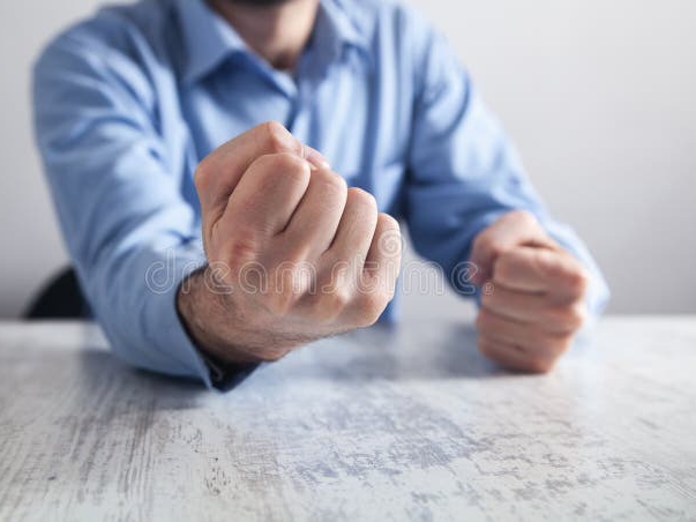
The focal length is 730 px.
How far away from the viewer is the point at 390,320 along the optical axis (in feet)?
3.65

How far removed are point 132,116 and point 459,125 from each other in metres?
0.47

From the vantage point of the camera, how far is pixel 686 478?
41 cm

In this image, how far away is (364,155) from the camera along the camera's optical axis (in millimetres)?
1089

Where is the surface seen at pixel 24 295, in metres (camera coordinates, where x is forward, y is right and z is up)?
(1.58, -0.71, -0.07)

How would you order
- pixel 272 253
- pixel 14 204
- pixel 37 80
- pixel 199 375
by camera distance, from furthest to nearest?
1. pixel 14 204
2. pixel 37 80
3. pixel 199 375
4. pixel 272 253

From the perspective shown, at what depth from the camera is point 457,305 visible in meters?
1.82

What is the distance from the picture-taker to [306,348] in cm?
77

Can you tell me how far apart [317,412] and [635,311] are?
150cm

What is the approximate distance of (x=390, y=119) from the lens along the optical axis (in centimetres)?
108

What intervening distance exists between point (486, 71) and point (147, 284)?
4.20 ft

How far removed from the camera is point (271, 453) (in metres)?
0.44

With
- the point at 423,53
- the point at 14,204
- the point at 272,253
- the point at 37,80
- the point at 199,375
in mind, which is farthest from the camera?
the point at 14,204

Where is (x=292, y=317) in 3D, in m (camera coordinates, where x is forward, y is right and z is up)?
(0.43, -0.03, -0.03)

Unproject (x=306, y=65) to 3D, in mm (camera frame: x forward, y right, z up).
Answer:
(1045, -59, 279)

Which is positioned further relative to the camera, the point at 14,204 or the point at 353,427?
the point at 14,204

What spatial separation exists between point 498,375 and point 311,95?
518mm

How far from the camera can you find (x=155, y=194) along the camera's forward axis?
70 centimetres

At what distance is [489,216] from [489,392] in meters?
0.39

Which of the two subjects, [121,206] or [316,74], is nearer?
[121,206]

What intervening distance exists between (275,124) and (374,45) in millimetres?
712

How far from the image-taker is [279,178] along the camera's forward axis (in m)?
0.40

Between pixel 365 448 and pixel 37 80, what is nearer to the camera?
pixel 365 448
